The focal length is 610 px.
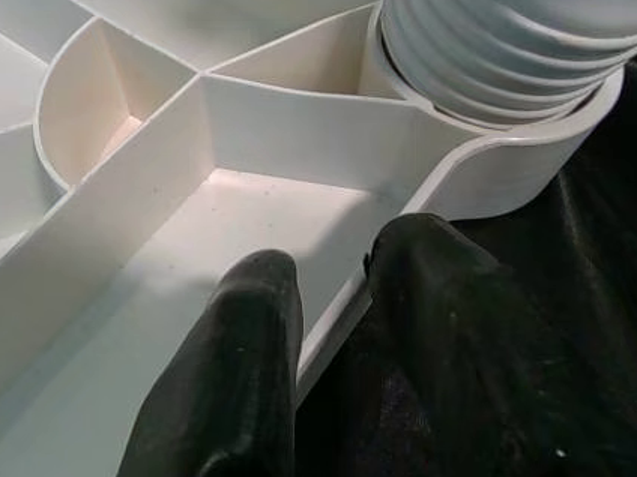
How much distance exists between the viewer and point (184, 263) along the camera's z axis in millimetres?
149

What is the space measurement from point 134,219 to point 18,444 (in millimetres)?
54

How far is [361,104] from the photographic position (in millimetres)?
137

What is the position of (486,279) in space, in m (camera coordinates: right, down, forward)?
(0.020, 0.005, 0.075)

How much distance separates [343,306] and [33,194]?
85 mm

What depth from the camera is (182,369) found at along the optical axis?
67mm

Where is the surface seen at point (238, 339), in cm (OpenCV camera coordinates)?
(-0.9, 1.1, 7.0)

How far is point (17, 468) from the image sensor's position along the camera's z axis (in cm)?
12.3

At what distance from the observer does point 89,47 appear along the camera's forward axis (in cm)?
15.1

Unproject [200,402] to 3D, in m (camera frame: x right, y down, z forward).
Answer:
(-0.012, 0.016, 0.062)

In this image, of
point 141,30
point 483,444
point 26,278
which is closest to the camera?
point 483,444

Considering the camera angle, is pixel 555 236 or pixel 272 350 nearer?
pixel 272 350

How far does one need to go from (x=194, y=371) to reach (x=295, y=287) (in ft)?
0.092

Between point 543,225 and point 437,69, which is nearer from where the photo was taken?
point 437,69

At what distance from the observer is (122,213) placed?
0.463ft

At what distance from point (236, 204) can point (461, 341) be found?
96 millimetres

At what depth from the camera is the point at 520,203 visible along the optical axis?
0.518ft

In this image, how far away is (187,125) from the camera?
14.8cm

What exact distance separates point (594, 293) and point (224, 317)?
0.379 ft

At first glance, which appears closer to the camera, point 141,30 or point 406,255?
point 406,255

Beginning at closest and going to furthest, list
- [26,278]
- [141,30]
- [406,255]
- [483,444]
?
[483,444] → [406,255] → [26,278] → [141,30]

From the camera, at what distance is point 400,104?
0.447ft
